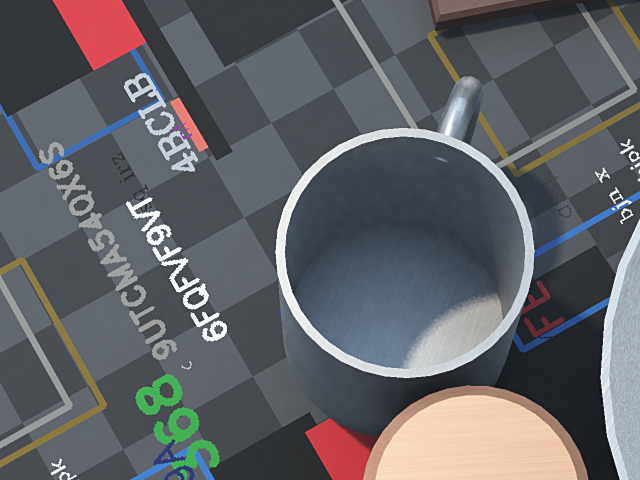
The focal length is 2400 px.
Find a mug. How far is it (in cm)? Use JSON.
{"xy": [402, 268], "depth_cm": 90.0}
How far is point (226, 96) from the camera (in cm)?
92.3
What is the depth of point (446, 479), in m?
0.77
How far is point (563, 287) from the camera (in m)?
0.90
